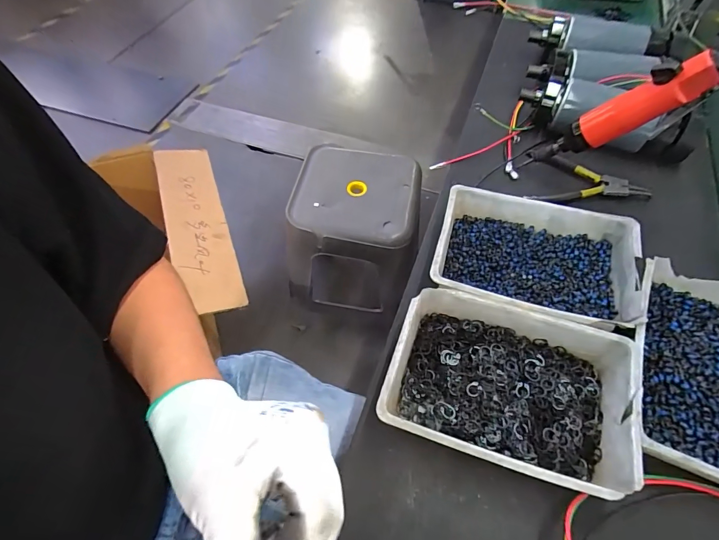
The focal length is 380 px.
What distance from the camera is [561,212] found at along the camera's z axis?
0.45 m

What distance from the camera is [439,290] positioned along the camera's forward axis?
383mm

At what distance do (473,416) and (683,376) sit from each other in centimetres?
21.5

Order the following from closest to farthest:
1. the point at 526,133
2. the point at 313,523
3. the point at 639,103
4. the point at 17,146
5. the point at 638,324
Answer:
the point at 313,523 < the point at 17,146 < the point at 638,324 < the point at 639,103 < the point at 526,133

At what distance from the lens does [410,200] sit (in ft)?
2.99

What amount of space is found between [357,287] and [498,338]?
1.06 meters

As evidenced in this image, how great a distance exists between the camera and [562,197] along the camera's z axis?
51.2cm

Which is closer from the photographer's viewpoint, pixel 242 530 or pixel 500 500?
pixel 242 530

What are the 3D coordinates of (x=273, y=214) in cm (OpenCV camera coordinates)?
(-35.6, -23.1, 159.0)

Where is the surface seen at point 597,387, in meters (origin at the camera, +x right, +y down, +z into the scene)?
(0.225, 0.111, 0.364)

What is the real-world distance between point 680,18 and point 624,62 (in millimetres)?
288

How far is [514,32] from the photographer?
737 millimetres

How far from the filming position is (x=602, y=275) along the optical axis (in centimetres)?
43.4

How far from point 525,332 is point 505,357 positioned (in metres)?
0.04

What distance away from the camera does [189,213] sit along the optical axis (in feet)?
3.43

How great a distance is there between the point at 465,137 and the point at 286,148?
1.22 m

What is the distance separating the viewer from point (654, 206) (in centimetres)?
51.8

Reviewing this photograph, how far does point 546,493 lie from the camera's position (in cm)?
32.3

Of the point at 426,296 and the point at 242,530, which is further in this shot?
the point at 426,296

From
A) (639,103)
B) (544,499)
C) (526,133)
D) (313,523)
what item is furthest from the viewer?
(526,133)

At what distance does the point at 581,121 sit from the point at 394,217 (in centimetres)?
46.3

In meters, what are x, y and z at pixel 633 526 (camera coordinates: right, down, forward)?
(0.229, 0.213, 0.320)

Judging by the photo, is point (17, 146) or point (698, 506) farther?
point (698, 506)
